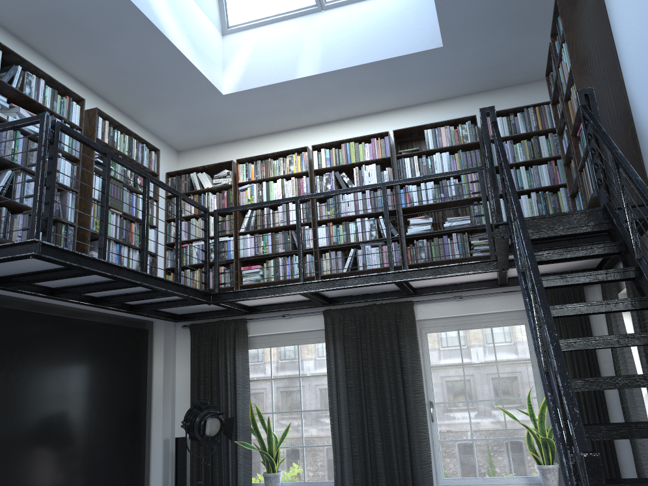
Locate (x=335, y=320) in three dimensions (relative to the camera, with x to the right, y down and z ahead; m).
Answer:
(0.11, 0.78, 5.92)

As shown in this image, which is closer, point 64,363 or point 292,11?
point 64,363

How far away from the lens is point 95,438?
5245 millimetres

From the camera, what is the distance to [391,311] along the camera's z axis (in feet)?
18.9

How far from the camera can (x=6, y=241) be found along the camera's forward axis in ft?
13.2

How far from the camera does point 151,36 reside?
481 centimetres

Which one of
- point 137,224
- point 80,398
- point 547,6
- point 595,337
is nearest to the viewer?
point 595,337

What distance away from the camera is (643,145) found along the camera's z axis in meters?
3.56

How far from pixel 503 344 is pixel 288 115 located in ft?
10.8

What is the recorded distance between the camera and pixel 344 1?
562cm

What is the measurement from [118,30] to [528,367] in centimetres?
474

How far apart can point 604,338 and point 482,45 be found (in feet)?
11.4

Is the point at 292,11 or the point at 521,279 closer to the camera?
the point at 521,279

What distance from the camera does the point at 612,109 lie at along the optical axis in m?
3.73

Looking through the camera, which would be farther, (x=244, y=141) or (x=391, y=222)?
(x=244, y=141)

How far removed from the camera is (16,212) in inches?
170

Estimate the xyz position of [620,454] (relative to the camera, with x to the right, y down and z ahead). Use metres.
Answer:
(2.54, 1.81, 5.03)

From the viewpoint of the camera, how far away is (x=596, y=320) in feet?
17.4

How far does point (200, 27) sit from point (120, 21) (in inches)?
41.6

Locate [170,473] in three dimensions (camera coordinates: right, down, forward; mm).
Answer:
(-1593, 2400, 6109)

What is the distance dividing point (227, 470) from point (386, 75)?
4253 mm

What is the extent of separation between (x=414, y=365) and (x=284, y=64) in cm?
321

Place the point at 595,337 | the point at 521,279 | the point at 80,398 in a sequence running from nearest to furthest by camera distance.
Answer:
the point at 595,337 < the point at 521,279 < the point at 80,398
